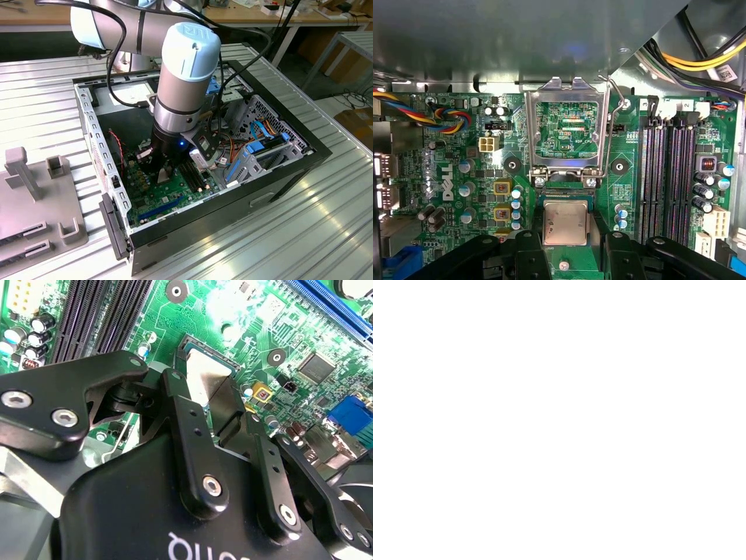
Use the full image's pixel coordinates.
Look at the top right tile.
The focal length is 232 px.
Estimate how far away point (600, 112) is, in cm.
13.9
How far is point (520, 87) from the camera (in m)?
0.162
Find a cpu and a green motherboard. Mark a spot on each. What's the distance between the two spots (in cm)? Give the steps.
Cpu: at (565, 223), depth ≈ 15.6 cm
Green motherboard: at (629, 175), depth ≈ 16.1 cm
Gap across the image ≈ 5.6 cm
Depth gap = 16.1 − 15.6 = 0.5 cm
Straight-line distance = √(gap across the image² + depth gap²) = √(5.6² + 0.5²) = 5.6 cm
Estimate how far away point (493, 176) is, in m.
0.162
